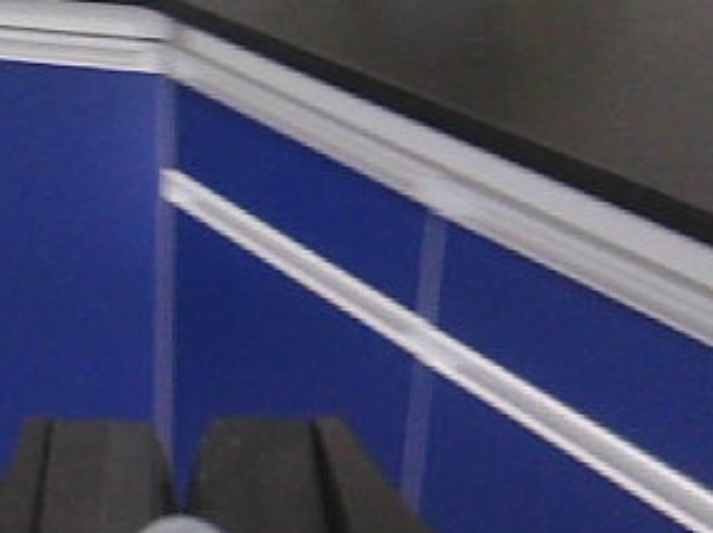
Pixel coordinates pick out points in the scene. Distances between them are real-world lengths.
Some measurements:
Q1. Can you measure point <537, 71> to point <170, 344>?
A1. 57.1cm

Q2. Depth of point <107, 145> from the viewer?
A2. 131.5cm

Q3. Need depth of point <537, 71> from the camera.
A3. 105.7cm

